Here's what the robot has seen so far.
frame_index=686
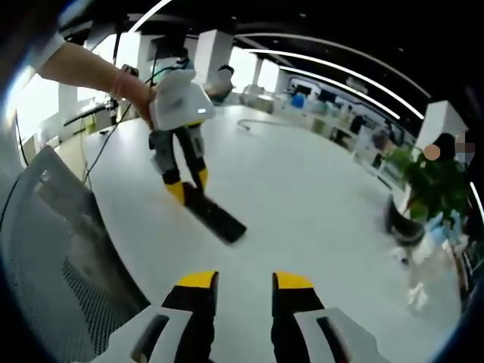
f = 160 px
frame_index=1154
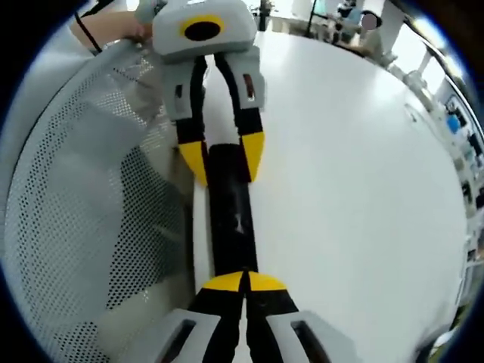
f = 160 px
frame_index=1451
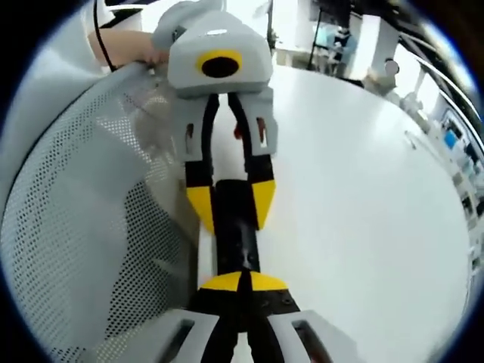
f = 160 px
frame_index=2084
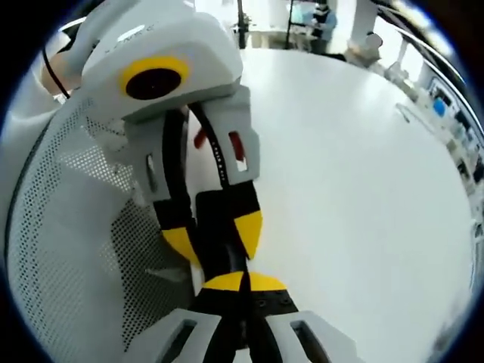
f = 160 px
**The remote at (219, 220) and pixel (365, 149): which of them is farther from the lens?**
Pixel (365, 149).

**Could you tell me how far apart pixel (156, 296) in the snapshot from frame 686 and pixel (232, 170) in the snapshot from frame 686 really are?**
0.306 meters.

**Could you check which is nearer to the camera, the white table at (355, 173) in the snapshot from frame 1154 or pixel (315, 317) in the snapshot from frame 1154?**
Pixel (315, 317) in the snapshot from frame 1154.

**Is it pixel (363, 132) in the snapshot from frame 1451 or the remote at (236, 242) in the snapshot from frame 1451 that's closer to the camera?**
The remote at (236, 242) in the snapshot from frame 1451.

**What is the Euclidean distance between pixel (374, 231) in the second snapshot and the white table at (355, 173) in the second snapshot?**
0.078 meters.

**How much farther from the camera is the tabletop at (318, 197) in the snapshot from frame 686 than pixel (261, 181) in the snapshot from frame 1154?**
0.197 meters.

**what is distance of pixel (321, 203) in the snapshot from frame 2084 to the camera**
0.157 meters.

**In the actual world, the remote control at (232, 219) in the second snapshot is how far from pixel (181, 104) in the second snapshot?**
0.110 meters.

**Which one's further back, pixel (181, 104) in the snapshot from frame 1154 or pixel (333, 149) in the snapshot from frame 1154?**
Pixel (333, 149) in the snapshot from frame 1154.

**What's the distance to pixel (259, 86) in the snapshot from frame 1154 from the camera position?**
0.111 meters.

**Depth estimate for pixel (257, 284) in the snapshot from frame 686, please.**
0.184 meters.

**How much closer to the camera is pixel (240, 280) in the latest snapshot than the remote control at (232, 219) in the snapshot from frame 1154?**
0.044 meters.

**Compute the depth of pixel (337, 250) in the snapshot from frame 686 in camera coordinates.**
0.245 meters.

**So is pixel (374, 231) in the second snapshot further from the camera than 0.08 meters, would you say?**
Yep.

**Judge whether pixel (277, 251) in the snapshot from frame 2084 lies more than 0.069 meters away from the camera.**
Yep.

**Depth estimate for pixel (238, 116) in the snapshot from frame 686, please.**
0.856 meters.

